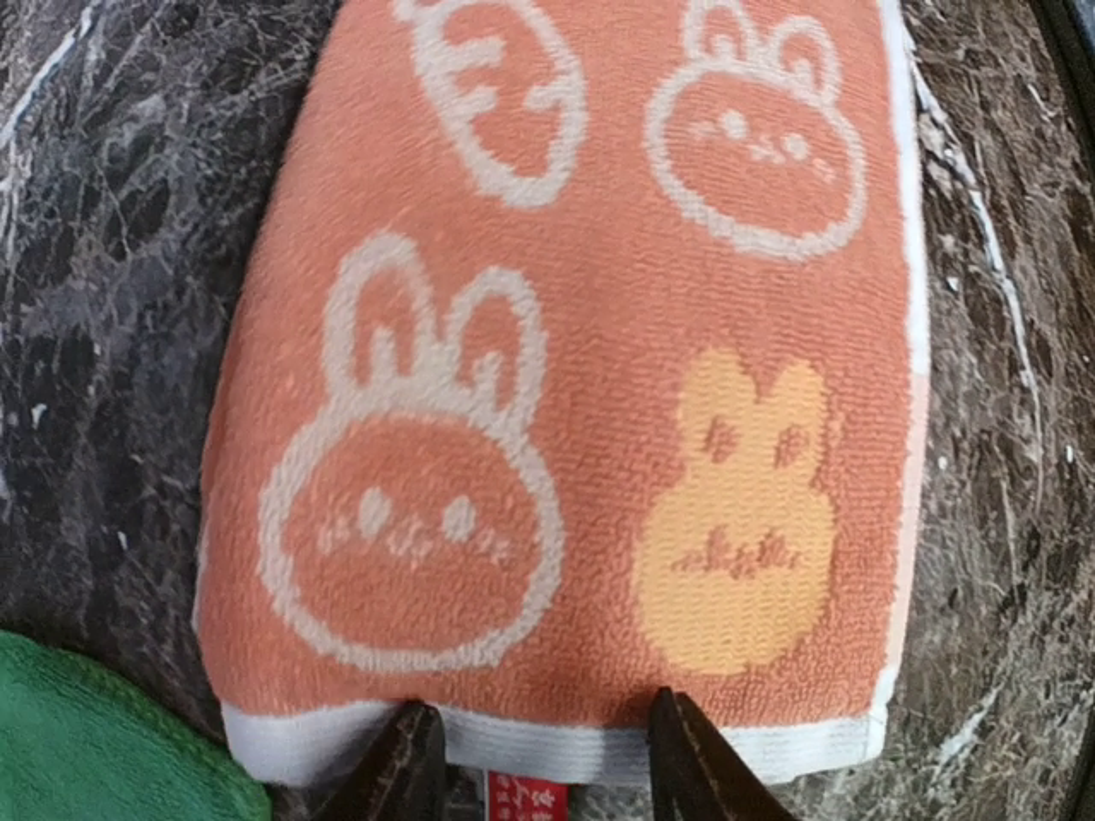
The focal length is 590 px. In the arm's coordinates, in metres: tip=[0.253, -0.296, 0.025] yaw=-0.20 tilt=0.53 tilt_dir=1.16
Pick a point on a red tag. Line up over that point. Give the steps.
Red tag: at (515, 799)
Where the gripper would land: (547, 723)
Error right in the image ~ -0.005 m
Error up in the image ~ -0.019 m
Image right, in the arm's axes = (cos(yaw), sin(yaw)) = (cos(-0.20), sin(-0.20)) = (0.980, -0.199)
Image up, in the arm's axes = (-sin(yaw), cos(yaw)) = (0.199, 0.980)
Move = error right * image right + error up * image up = -0.005 * (0.980, -0.199) + (-0.019) * (0.199, 0.980) = (-0.009, -0.018) m
Target = tip + move = (0.253, -0.296) + (-0.009, -0.018) = (0.244, -0.314) m
Length of the move = sqrt((-0.009)**2 + (-0.018)**2) = 0.02012 m
Lined up before moving (within 0.02 m)? 0.02012 >= 0.02, so no
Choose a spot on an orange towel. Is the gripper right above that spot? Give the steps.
Orange towel: at (565, 448)
Where the gripper would land: (547, 723)
Error right in the image ~ 0.003 m
Error up in the image ~ 0.049 m
Image right, in the arm's axes = (cos(yaw), sin(yaw)) = (cos(-0.20), sin(-0.20)) = (0.980, -0.199)
Image up, in the arm's axes = (-sin(yaw), cos(yaw)) = (0.199, 0.980)
Move = error right * image right + error up * image up = 0.003 * (0.980, -0.199) + 0.049 * (0.199, 0.980) = (0.013, 0.047) m
Target = tip + move = (0.253, -0.296) + (0.013, 0.047) = (0.266, -0.249) m
Length of the move = sqrt(0.013**2 + 0.047**2) = 0.049 m
Lined up (within 0.02 m)? 0.049 >= 0.02, so no
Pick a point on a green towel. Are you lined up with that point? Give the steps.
Green towel: at (89, 751)
Where the gripper would land: (547, 723)
Error right in the image ~ -0.098 m
Error up in the image ~ -0.018 m
Image right, in the arm's axes = (cos(yaw), sin(yaw)) = (cos(-0.20), sin(-0.20)) = (0.980, -0.199)
Image up, in the arm's axes = (-sin(yaw), cos(yaw)) = (0.199, 0.980)
Move = error right * image right + error up * image up = -0.098 * (0.980, -0.199) + (-0.018) * (0.199, 0.980) = (-0.100, 0.002) m
Target = tip + move = (0.253, -0.296) + (-0.100, 0.002) = (0.153, -0.294) m
Length of the move = sqrt((-0.100)**2 + 0.002**2) = 0.100 m
Lined up (within 0.02 m)? 0.100 >= 0.02, so no
